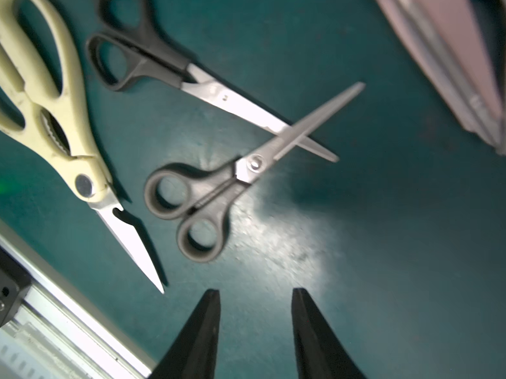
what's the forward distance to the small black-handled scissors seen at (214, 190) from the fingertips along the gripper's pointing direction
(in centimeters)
5.4

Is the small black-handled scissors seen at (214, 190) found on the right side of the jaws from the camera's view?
no

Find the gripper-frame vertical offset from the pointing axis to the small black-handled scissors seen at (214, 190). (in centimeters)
2.4 up

